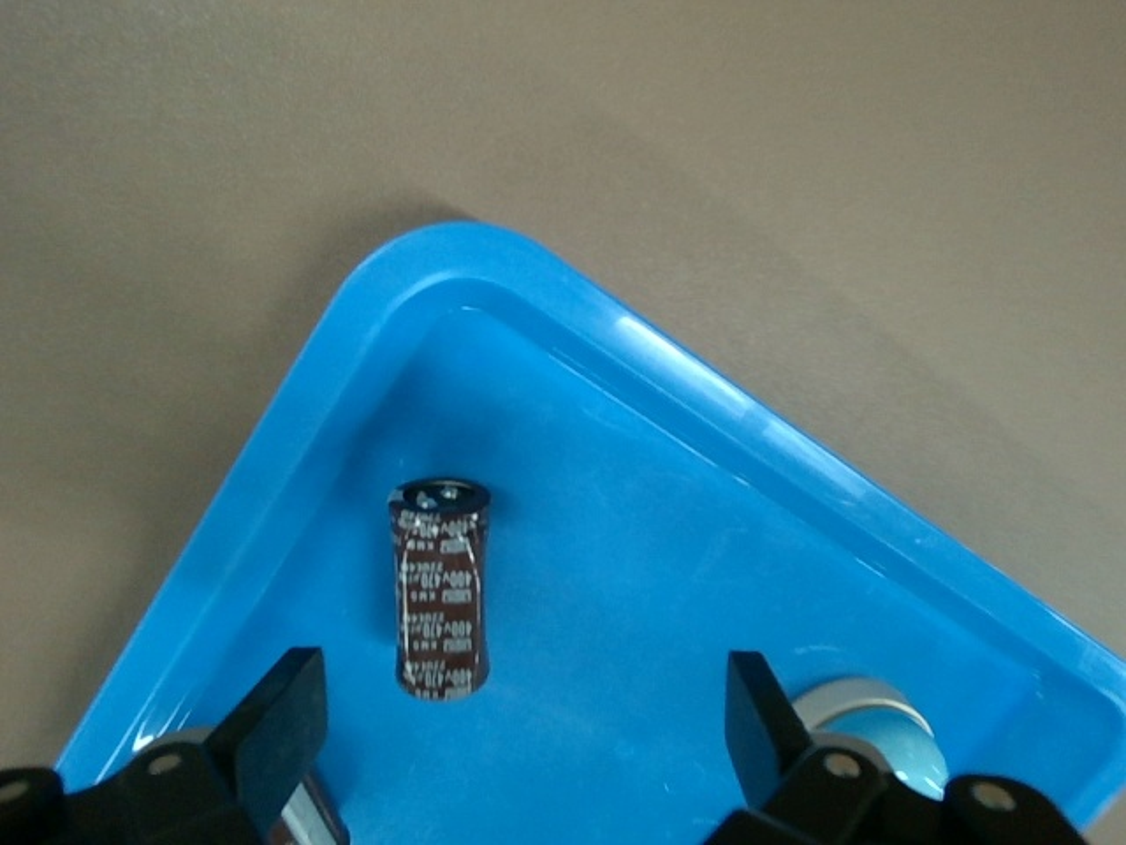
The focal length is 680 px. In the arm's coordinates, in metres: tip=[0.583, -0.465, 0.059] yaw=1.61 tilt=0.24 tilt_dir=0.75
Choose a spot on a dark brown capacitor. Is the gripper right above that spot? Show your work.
Dark brown capacitor: at (438, 590)
Spot straight below the gripper: (505, 567)
Offset right in the picture ≈ -0.021 m
Offset up in the picture ≈ 0.009 m (measured in the arm's xy plane; from this camera angle, the point appears below the landing spot)
Picture right, in the arm's axes = (cos(yaw), sin(yaw)) = (cos(1.61), sin(1.61)) = (-0.039, 0.999)
Picture up, in the arm's axes = (-sin(yaw), cos(yaw)) = (-0.999, -0.039)
Move = offset right × picture right + offset up × picture up = -0.021 × (-0.039, 0.999) + 0.009 × (-0.999, -0.039) = (-0.008, -0.021) m
New position = tip + move = (0.583, -0.465) + (-0.008, -0.021) = (0.575, -0.486) m
Length of the move = √((-0.008)² + (-0.021)²) = 0.022 m
Lined up (within 0.02 m)? 0.022 ≥ 0.02, so no
